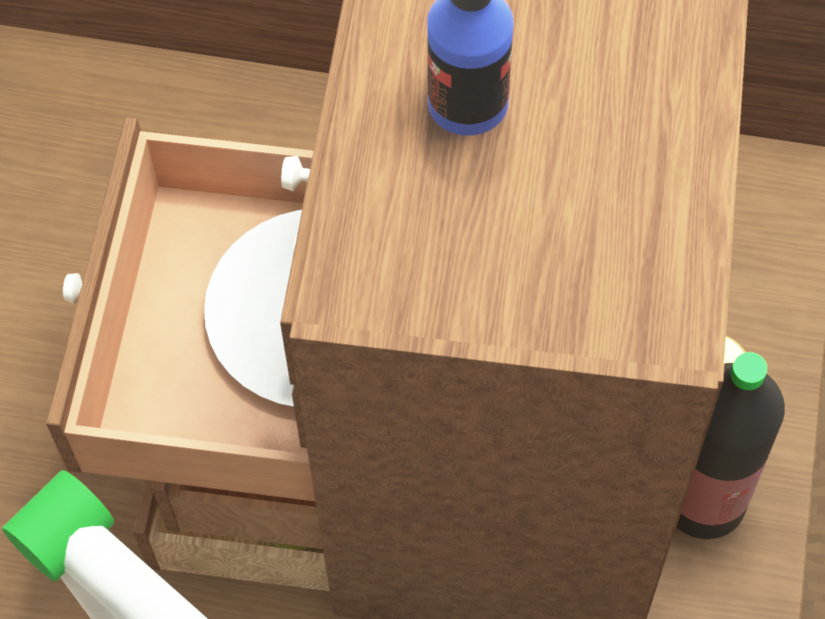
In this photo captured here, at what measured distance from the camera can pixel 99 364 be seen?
63.46 inches

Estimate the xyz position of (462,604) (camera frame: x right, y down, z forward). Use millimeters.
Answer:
(48, 284, 1738)

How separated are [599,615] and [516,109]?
1.856 feet

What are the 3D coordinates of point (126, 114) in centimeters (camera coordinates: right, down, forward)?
(-33.5, -22.8, 211.3)

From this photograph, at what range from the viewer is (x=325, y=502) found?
1.552 m

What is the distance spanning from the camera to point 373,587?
1731mm

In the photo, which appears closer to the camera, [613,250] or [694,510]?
[613,250]

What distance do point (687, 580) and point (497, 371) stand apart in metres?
0.640

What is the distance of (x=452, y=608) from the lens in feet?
5.752

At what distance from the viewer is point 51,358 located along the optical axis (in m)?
1.965

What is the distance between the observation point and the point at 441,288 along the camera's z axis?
1298 mm

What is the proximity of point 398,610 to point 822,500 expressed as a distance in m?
0.961

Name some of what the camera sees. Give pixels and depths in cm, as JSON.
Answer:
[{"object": "bottle", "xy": [733, 449], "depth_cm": 165.6}]

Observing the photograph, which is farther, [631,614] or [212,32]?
[212,32]

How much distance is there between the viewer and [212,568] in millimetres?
1812

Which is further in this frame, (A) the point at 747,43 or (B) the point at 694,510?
(A) the point at 747,43

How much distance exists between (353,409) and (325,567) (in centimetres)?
36.5

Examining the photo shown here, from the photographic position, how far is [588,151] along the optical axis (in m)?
1.351
